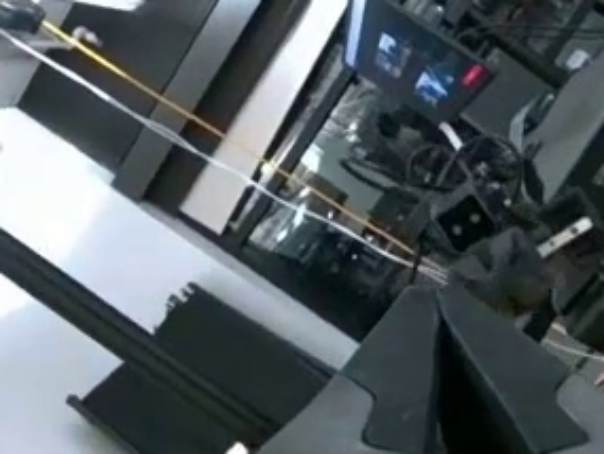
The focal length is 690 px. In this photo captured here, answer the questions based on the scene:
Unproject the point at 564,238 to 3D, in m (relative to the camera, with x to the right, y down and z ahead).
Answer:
(0.215, 0.010, 0.543)

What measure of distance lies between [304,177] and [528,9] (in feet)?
5.440

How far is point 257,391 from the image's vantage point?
3.620m

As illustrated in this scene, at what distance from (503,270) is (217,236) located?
3.885 meters

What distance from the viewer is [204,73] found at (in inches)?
152.48

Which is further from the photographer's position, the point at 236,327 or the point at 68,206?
the point at 68,206

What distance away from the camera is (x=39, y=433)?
3.369 m

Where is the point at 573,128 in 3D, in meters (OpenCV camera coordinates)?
(0.545, -0.198, 1.321)

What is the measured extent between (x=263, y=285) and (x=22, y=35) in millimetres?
1907

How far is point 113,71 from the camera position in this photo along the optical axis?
3.943 meters

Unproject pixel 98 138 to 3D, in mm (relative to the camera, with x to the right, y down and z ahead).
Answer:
(-1169, -517, 4112)

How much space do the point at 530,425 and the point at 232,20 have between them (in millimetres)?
3911

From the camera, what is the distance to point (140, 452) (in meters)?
3.455

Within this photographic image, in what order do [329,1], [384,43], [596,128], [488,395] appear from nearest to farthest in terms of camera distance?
[488,395] < [596,128] < [384,43] < [329,1]

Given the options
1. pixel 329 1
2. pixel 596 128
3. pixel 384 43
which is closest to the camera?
pixel 596 128

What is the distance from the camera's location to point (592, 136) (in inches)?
46.03

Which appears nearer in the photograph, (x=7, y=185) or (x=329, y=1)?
(x=329, y=1)

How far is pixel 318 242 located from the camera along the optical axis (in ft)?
14.151

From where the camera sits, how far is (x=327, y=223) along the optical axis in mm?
4228

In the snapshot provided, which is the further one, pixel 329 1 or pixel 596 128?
pixel 329 1

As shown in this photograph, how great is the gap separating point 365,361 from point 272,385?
365.5cm

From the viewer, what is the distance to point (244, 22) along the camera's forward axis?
3768 millimetres

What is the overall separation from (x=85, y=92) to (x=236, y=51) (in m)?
0.890
